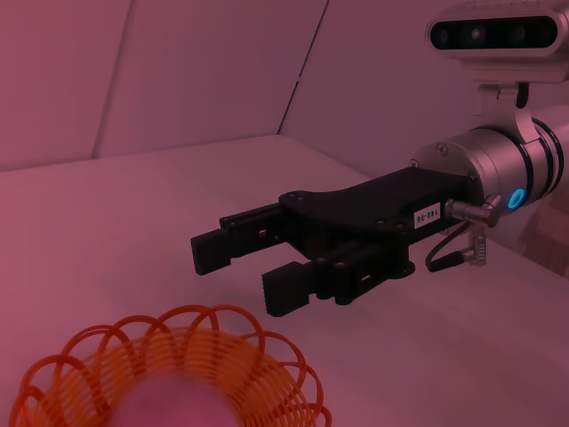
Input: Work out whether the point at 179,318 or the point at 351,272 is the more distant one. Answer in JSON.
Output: {"value": "point at 179,318"}
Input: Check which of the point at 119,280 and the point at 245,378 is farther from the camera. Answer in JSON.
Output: {"value": "point at 119,280"}
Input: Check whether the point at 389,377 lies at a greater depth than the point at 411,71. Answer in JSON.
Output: {"value": false}
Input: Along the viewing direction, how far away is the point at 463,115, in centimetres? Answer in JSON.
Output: {"value_cm": 79.7}
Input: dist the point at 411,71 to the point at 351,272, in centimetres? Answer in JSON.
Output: {"value_cm": 60.6}
